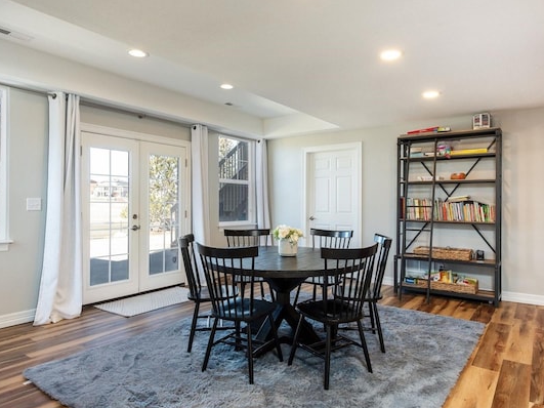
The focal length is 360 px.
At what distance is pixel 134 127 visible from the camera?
4.70 metres

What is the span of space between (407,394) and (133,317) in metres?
2.80

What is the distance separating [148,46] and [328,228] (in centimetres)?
396

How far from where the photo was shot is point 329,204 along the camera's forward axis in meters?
5.85

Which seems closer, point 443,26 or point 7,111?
point 443,26

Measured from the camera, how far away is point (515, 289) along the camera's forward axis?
4265mm

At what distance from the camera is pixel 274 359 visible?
8.88 feet

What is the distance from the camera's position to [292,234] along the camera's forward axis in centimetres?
313

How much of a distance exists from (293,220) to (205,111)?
7.61 feet

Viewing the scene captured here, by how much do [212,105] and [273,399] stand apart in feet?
13.8

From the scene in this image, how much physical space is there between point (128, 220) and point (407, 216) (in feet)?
12.0

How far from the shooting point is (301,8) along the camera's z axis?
217cm

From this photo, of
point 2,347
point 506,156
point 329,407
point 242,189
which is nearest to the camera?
point 329,407

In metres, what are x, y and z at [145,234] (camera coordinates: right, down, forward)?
(-1.64, 0.40, 4.81)

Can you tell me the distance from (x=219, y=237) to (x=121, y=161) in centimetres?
187

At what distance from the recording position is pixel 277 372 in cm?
249

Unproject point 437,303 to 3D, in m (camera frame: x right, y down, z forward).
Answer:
(1.99, 1.19, 4.20)

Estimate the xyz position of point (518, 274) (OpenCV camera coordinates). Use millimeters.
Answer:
(3016, 857, 4243)

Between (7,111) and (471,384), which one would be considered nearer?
(471,384)

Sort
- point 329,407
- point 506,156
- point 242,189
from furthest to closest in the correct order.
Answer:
point 242,189
point 506,156
point 329,407

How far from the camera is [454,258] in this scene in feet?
14.3

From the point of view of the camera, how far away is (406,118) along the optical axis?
15.8 feet

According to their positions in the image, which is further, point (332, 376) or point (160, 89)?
point (160, 89)
